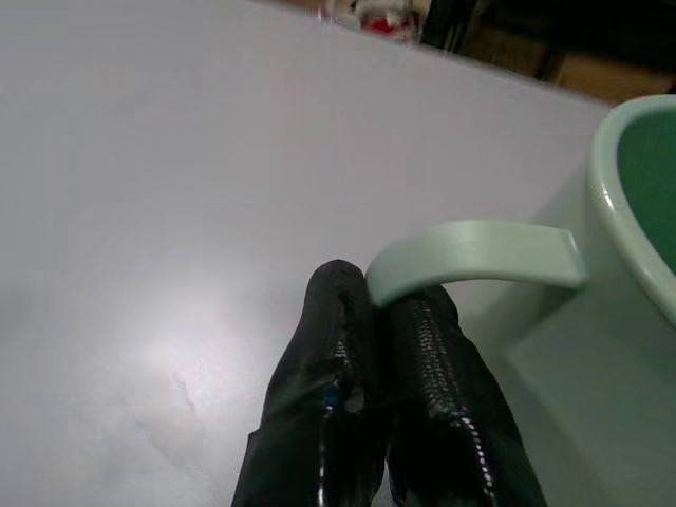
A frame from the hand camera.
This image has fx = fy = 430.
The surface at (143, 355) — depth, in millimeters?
Around 143 mm.
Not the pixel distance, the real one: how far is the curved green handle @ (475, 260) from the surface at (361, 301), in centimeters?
Around 2.1 cm.
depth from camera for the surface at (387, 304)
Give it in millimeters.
Around 78 mm.
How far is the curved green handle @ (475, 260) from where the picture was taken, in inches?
Around 2.9 in.
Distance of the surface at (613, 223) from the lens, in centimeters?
Around 7.1 cm.
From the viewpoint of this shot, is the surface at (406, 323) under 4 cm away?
No.
